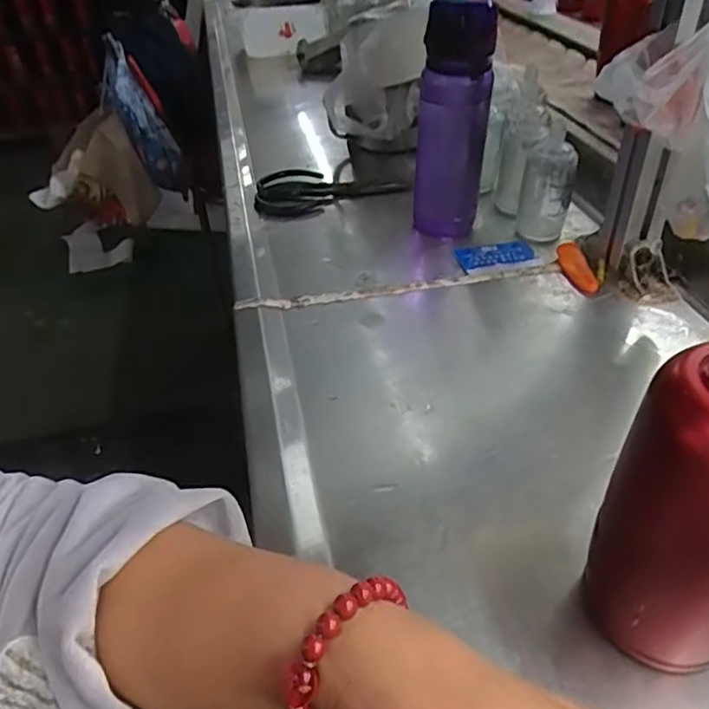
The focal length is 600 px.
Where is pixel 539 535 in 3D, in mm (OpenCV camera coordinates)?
(225, 220, 732)

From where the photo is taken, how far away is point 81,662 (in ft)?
0.704

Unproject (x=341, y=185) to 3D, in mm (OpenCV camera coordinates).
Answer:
(-16, -222, 790)

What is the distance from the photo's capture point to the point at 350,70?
766mm

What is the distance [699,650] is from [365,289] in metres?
0.403

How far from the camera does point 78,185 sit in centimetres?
129.6

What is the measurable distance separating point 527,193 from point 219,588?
592mm

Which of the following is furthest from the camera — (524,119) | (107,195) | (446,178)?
(107,195)

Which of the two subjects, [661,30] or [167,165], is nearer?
[661,30]

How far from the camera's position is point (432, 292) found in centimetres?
60.6

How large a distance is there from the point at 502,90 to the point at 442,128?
186 millimetres

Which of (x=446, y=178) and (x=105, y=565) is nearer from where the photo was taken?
(x=105, y=565)

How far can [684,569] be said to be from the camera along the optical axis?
0.933 ft

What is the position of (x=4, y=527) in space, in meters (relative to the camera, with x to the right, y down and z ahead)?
(-0.151, 0.075, 0.260)

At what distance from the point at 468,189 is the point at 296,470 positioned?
15.49 inches

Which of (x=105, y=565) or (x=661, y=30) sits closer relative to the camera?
(x=105, y=565)

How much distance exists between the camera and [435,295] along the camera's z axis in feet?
1.996

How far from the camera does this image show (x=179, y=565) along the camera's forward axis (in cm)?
23.3

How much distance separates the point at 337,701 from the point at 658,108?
450 millimetres

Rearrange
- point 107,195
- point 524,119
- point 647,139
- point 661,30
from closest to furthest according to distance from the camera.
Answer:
point 661,30, point 647,139, point 524,119, point 107,195

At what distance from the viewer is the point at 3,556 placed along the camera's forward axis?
248 millimetres

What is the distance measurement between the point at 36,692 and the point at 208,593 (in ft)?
0.284

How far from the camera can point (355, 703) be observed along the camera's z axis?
17.4 centimetres
